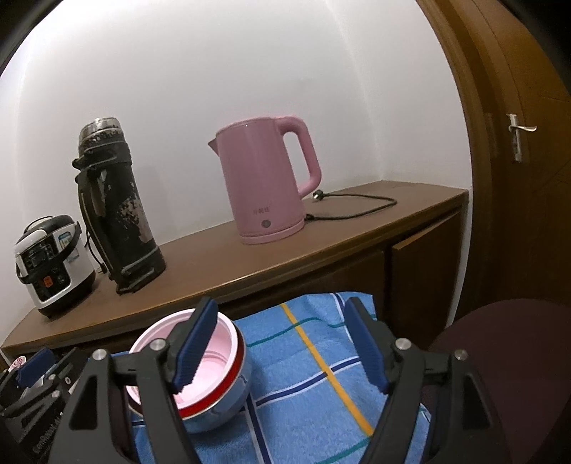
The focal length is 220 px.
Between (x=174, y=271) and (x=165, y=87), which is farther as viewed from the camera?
(x=165, y=87)

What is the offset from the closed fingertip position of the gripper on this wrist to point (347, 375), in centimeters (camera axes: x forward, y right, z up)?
(3.6, 6.1, -8.1)

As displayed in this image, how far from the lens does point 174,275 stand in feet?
1.177

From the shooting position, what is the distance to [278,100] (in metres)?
0.593

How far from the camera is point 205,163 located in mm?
595

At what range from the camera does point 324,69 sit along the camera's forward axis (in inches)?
23.33

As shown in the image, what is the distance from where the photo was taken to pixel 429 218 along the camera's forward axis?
38.2 cm

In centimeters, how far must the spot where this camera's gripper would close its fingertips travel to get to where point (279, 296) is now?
19.6

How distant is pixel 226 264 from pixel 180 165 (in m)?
0.401

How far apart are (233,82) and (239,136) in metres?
0.367

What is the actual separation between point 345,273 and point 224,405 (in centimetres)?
28.2

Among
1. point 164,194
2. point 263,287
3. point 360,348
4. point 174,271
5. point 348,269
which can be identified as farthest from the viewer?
point 164,194

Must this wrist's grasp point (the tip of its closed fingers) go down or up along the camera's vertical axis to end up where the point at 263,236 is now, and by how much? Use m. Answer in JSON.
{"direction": "up", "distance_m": 0.052}

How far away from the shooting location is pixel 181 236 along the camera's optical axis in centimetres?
63.5

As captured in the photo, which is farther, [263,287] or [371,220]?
[371,220]

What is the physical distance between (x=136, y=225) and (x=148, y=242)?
1.66 inches

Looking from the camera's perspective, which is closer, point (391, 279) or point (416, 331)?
point (391, 279)

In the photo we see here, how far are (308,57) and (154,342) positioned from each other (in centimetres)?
87.6

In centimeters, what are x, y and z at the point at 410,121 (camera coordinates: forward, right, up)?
(53.0, 42.5, 39.5)

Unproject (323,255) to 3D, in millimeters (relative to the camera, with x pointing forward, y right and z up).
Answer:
(322, 66, -16)

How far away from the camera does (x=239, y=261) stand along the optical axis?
352 mm

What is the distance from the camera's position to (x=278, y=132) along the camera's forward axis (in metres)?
0.379

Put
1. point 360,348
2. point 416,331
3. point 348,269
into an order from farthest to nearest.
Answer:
point 416,331
point 348,269
point 360,348

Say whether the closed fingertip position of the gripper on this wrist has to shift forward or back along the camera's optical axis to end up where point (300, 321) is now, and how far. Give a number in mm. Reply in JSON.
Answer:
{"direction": "forward", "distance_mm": 118}

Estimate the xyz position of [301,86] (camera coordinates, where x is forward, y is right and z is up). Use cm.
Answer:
(59.6, 7.7, 53.0)

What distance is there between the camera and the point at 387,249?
0.368 meters

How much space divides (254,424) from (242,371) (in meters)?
0.060
